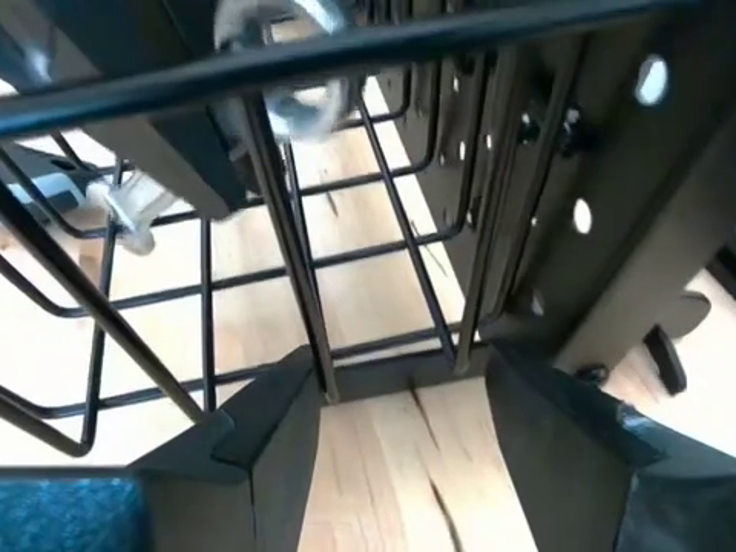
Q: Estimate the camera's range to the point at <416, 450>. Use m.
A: About 0.145 m from the camera.
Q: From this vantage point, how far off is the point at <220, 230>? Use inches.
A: Depth: 7.7 in.
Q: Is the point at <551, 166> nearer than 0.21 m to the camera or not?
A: Yep
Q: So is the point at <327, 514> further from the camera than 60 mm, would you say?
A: Yep
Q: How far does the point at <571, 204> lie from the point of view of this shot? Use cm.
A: I'd estimate 9.2 cm.
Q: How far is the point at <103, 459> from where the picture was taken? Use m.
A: Around 0.142 m.
